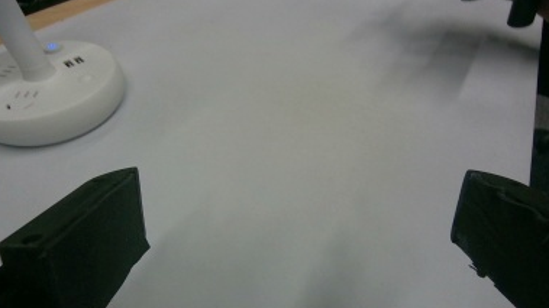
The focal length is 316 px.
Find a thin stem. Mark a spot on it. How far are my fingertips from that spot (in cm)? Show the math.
Where the fingertips would meet: at (295, 188), depth ≈ 11.4 cm
Thin stem: at (12, 32), depth ≈ 21.8 cm
Ahead = object depth - fingertip depth = 21.8 - 11.4 = 10.4 cm
Right of the fingertips ≈ -18.8 cm
Down from the fingertips ≈ -10.2 cm
Total distance = sqrt(ahead^2 + right^2 + down^2) = sqrt(10.4^2 + (-18.8)^2 + (-10.2)^2) = 23.8 cm
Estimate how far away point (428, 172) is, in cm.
23.5
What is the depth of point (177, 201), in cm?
21.2
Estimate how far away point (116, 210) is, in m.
0.075
